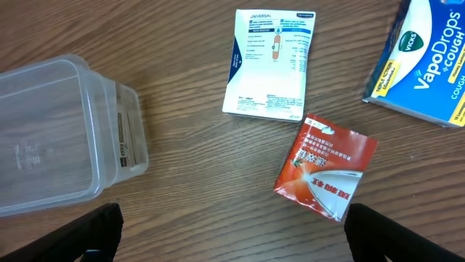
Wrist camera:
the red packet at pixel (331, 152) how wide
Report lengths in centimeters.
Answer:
6.8 cm
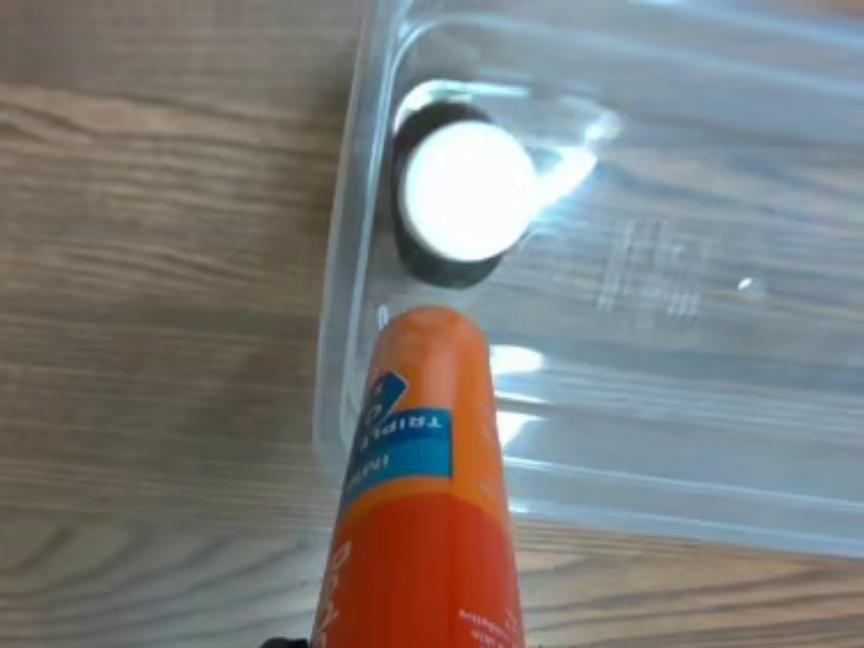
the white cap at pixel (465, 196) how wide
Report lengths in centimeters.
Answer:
2.9 cm
